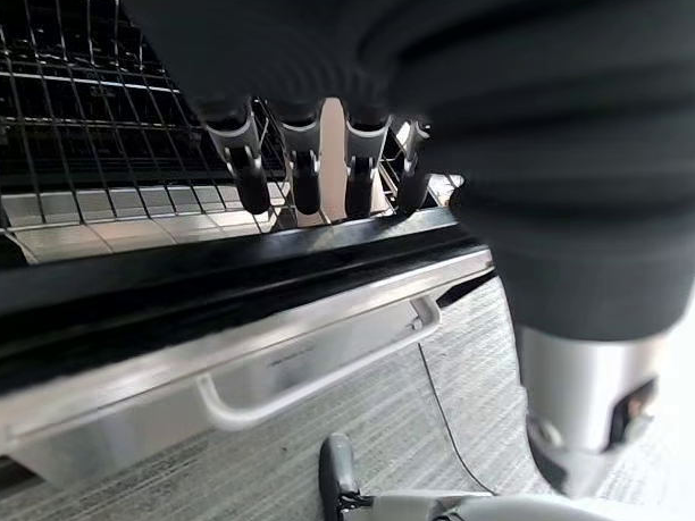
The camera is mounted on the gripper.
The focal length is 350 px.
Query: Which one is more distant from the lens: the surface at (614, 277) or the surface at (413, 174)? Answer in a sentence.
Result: Between the surface at (413, 174) and the surface at (614, 277), the one that lies farther from the camera is the surface at (413, 174).
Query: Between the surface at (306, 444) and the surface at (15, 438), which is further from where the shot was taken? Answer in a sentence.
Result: Of the surface at (15, 438) and the surface at (306, 444), the camera is farther from the surface at (306, 444).
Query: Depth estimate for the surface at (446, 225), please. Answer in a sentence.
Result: In camera coordinates, the surface at (446, 225) has a depth of 161 mm.
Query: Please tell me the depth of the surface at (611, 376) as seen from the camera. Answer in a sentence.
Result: In this image, the depth of the surface at (611, 376) is roughly 63 mm.
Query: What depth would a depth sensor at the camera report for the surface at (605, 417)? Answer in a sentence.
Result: The camera is separated from the surface at (605, 417) by 67 mm.
